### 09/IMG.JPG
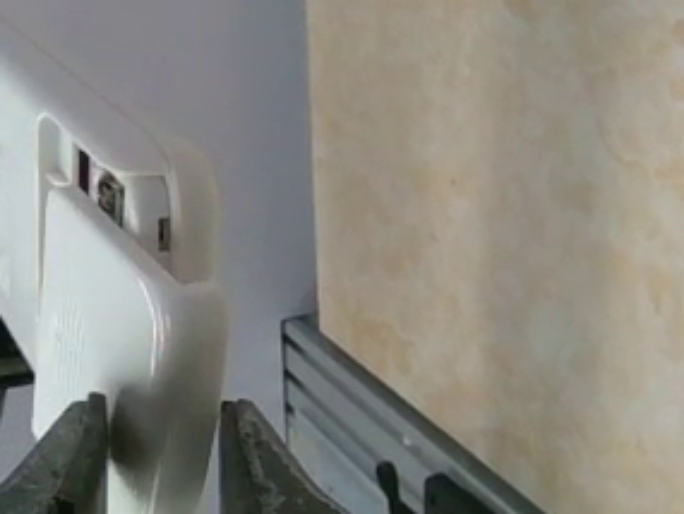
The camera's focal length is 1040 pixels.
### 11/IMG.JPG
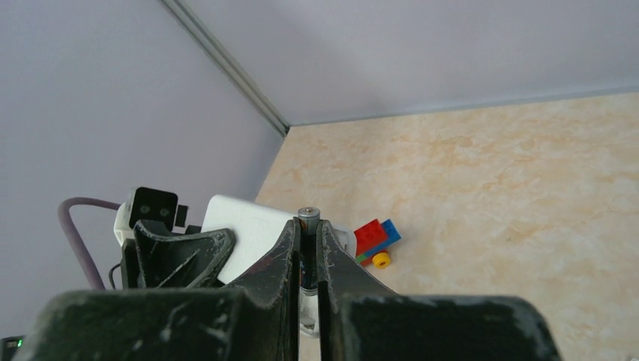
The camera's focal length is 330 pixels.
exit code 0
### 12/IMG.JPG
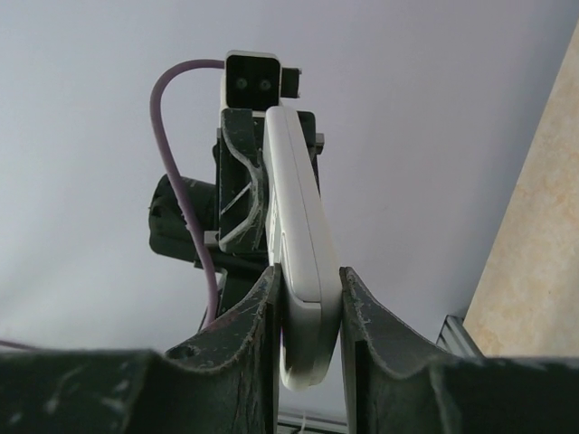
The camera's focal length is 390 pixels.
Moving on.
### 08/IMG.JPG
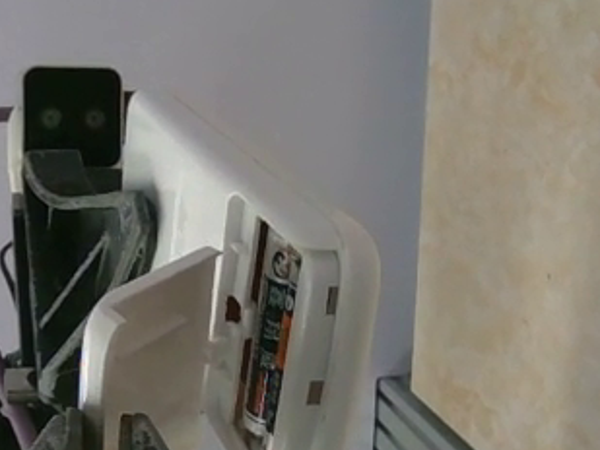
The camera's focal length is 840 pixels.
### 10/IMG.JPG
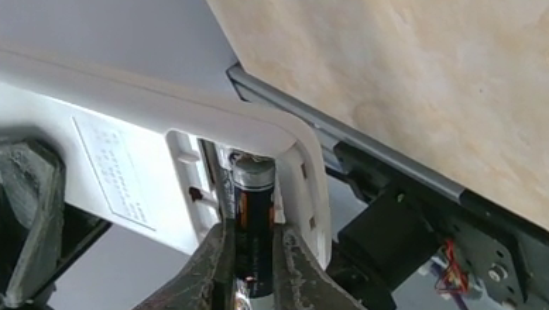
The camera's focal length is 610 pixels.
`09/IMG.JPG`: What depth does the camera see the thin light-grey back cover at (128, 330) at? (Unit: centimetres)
14.2
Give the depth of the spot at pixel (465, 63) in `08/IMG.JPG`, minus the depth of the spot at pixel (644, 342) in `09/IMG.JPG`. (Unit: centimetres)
16.0
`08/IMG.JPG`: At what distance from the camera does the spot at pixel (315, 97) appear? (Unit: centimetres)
68.8
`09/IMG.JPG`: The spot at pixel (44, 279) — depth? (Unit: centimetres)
16.8
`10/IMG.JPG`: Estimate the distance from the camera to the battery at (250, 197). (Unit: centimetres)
13.7
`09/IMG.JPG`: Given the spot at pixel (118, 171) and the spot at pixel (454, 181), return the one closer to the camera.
spot at pixel (118, 171)
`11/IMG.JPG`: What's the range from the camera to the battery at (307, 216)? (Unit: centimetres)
13.8
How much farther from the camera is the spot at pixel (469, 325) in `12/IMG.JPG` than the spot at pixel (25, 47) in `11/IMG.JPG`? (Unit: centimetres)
15.1
